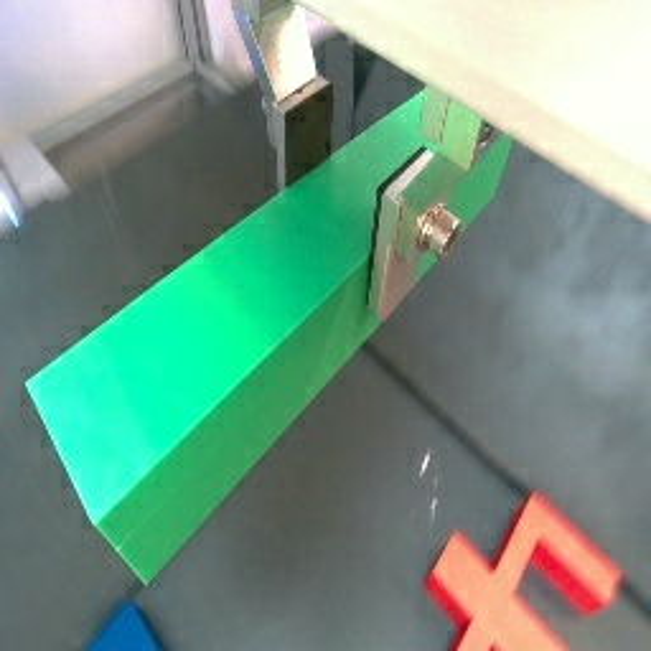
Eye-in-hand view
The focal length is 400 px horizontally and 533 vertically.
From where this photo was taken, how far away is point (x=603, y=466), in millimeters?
~311 mm
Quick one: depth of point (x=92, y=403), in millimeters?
~109 mm
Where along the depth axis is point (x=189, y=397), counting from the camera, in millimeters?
~112 mm
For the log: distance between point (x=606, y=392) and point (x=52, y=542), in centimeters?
~41.4 cm
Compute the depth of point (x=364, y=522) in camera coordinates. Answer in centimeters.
~32.8 cm
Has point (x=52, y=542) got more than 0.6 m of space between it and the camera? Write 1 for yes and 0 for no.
0
